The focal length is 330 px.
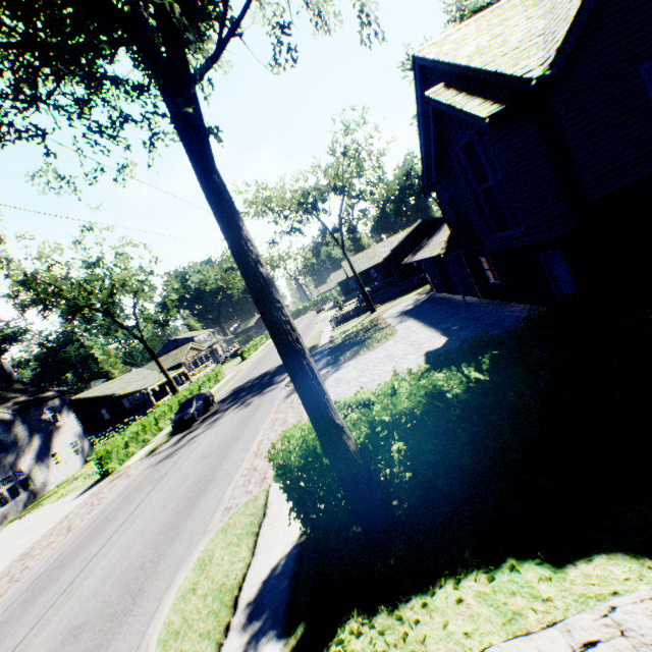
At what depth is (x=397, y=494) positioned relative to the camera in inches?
256

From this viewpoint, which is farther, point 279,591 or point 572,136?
point 572,136

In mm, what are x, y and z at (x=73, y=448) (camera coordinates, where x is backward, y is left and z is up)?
(-30609, 23674, -11526)

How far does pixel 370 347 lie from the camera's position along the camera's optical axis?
20.6m

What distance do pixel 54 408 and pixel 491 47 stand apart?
4172cm

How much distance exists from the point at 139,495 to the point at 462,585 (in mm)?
15358

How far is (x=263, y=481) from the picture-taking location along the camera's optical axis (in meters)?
10.4

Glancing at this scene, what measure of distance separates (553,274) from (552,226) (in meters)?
3.32

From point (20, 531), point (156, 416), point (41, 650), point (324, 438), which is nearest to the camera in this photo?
point (324, 438)

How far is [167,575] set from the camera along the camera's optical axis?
8227 millimetres

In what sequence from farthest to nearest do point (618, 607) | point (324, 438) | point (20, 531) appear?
point (20, 531)
point (324, 438)
point (618, 607)

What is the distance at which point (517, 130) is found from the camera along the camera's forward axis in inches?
355

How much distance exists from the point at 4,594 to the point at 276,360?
83.5 ft

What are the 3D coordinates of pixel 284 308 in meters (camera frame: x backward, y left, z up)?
(-5.92, 0.75, 0.32)

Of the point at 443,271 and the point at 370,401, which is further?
the point at 443,271

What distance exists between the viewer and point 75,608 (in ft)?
28.8

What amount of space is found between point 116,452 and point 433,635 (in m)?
24.3

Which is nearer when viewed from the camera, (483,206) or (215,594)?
(215,594)

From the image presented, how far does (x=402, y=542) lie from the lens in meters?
5.77

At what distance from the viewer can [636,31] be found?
26.6 ft

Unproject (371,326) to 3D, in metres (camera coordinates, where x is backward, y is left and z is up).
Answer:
(-27.36, -3.80, -0.04)

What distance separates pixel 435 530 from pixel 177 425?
22.5m

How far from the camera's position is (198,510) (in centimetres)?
1074
